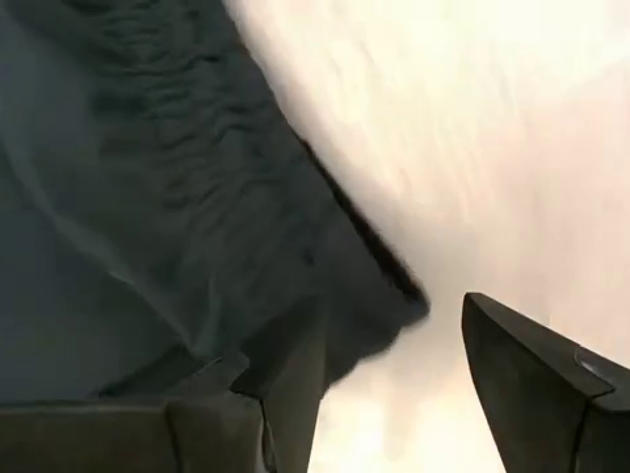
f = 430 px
Nearer to camera: pixel (414, 444), or pixel (547, 344)?
=> Pixel (547, 344).
Nearer to camera: pixel (273, 352), or pixel (473, 93)?
=> Pixel (273, 352).
How far does the camera sit from pixel (481, 193)?
=> 0.194 m.
how far apart pixel (414, 444) and pixel (450, 111)
=> 0.158 m.
i need the depth for pixel (450, 111)
=> 0.200 m.
If I'm looking through this camera, how far away is pixel (536, 71)?
=> 0.194 m.
Measure pixel (473, 93) to pixel (547, 344), straight line.
=> 0.159 m.
